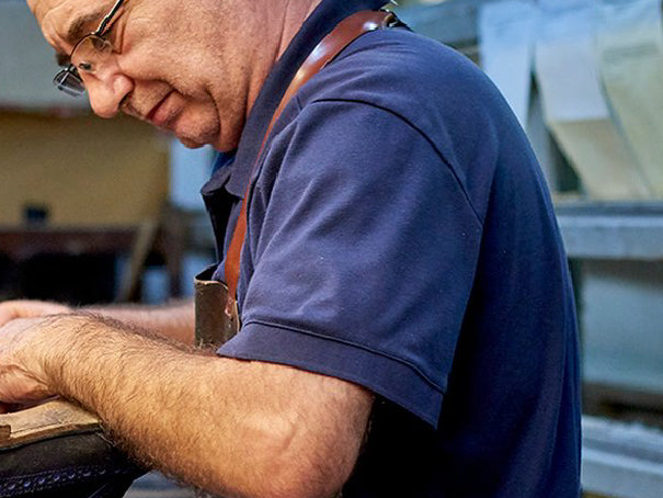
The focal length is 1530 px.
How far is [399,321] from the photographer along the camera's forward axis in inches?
49.5

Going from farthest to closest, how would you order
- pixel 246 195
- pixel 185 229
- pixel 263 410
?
1. pixel 185 229
2. pixel 246 195
3. pixel 263 410

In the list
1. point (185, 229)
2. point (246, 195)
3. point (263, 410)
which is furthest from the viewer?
point (185, 229)

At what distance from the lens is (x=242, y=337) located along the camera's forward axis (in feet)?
4.19

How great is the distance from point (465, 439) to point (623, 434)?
131 centimetres

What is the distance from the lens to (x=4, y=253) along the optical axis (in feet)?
12.4

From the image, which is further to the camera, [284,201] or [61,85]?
[61,85]

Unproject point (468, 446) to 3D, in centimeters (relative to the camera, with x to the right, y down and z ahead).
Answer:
(12, 18, 140)

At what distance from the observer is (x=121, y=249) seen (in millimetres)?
3689

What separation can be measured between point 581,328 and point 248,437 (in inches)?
104

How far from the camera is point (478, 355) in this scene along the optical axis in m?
1.41

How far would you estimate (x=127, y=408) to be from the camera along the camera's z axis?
1.33 m

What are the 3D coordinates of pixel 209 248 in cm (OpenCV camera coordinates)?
(-33, 0, 413)

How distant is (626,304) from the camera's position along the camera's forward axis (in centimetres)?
364

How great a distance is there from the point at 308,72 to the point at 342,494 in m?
0.42

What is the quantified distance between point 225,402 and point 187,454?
0.06m

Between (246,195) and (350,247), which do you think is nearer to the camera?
(350,247)

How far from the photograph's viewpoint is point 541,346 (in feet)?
4.71

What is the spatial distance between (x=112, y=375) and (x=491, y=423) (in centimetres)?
35

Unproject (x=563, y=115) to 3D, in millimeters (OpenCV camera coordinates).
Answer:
(415, -239, 2841)

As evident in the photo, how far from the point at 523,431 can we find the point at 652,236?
4.15 ft

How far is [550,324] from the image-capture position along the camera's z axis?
145 centimetres
